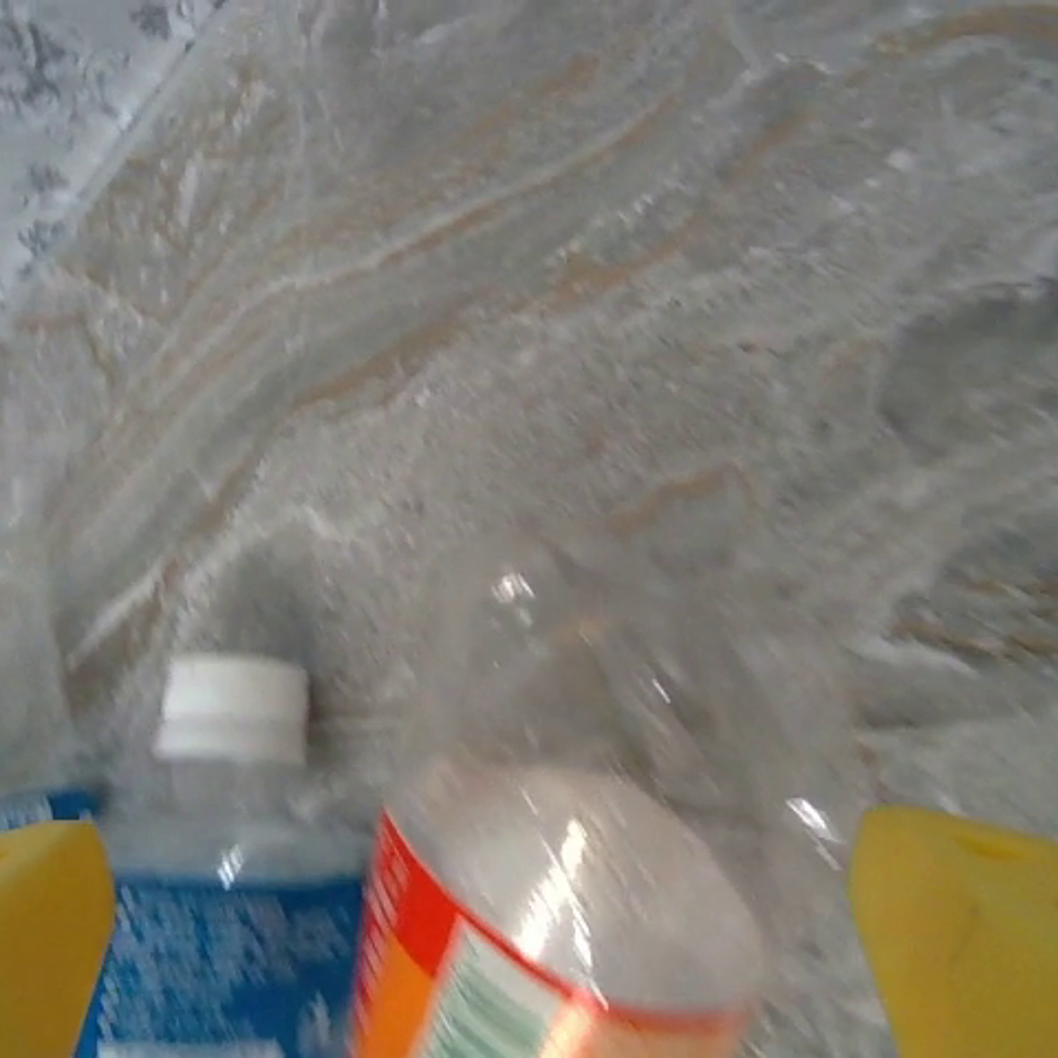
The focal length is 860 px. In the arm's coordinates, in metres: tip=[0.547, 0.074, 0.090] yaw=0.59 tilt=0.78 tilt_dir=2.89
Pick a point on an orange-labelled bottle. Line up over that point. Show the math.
Orange-labelled bottle: at (556, 926)
Spot straight below the gripper: (556, 824)
Error right in the image ≈ 0.002 m
Error up in the image ≈ -0.012 m
Image right, in the arm's axes = (cos(yaw), sin(yaw)) = (cos(0.59), sin(0.59)) = (0.831, 0.556)
Image up, in the arm's axes = (-sin(yaw), cos(yaw)) = (-0.556, 0.831)
Move = error right × image right + error up × image up = 0.002 × (0.831, 0.556) + (-0.012) × (-0.556, 0.831) = (0.008, -0.009) m
New position = tip + move = (0.547, 0.074) + (0.008, -0.009) = (0.555, 0.065) m
Length of the move = √(0.008² + (-0.009)²) = 0.012 m
Already lined up (within 0.02 m)? 0.012 < 0.02, so yes
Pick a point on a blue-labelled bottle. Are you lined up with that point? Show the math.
Blue-labelled bottle: at (214, 904)
Spot straight below the gripper: (556, 824)
Error right in the image ≈ -0.069 m
Error up in the image ≈ -0.021 m
Image right, in the arm's axes = (cos(yaw), sin(yaw)) = (cos(0.59), sin(0.59)) = (0.831, 0.556)
Image up, in the arm's axes = (-sin(yaw), cos(yaw)) = (-0.556, 0.831)
Move = error right × image right + error up × image up = -0.069 × (0.831, 0.556) + (-0.021) × (-0.556, 0.831) = (-0.046, -0.056) m
New position = tip + move = (0.547, 0.074) + (-0.046, -0.056) = (0.501, 0.018) m
Length of the move = √((-0.046)² + (-0.056)²) = 0.072 m
Lined up (within 0.02 m)? 0.072 ≥ 0.02, so no
